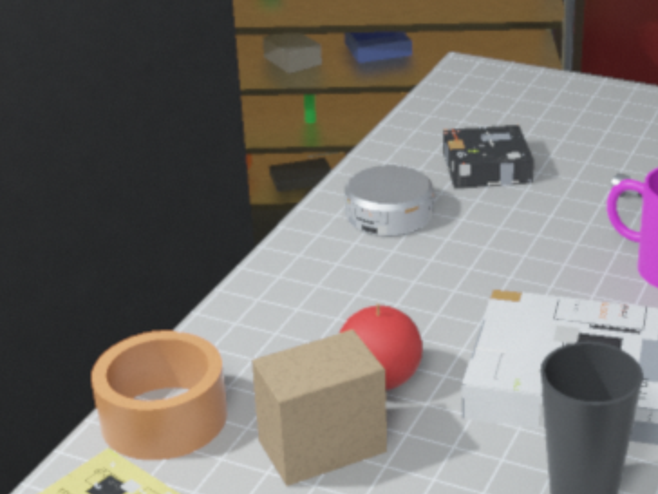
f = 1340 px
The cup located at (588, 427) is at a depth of 0.885 m.
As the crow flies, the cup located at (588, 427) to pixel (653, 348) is 0.181 m.
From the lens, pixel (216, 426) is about 1.029 m away.
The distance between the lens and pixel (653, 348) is 1.041 m.
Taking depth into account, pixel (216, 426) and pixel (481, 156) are 0.443 m apart.
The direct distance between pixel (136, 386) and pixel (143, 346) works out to 0.036 m.
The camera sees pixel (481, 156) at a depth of 1.329 m.
